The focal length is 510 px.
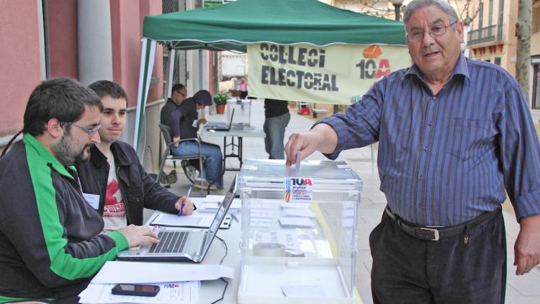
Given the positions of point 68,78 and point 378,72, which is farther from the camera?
point 378,72

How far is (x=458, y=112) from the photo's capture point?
205 cm

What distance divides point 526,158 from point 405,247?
0.58 m

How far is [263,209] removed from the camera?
6.95 ft

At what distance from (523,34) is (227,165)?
18.0 ft

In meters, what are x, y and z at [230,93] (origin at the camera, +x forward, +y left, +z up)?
(29.27, 2.29, 3.36)

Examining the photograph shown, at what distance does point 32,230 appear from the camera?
186cm

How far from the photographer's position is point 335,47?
250 inches

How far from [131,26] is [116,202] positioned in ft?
14.3

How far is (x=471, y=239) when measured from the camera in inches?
79.6

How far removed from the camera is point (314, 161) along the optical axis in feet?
7.08

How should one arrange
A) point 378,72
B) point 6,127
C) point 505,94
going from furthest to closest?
point 378,72 → point 6,127 → point 505,94

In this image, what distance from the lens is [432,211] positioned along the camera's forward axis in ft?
6.70

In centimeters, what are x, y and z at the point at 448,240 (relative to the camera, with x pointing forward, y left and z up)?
(203, -71, -35)

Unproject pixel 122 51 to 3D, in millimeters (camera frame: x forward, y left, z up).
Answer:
(6082, 1761, 1195)

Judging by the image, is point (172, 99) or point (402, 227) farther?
point (172, 99)

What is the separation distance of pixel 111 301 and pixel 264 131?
246 inches

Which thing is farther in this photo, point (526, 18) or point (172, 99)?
point (172, 99)

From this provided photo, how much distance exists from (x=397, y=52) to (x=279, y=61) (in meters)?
1.50

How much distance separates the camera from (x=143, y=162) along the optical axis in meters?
7.62

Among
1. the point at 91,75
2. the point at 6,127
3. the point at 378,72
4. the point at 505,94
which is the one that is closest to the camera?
the point at 505,94

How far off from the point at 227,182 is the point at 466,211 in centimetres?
604

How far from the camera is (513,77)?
2053 millimetres
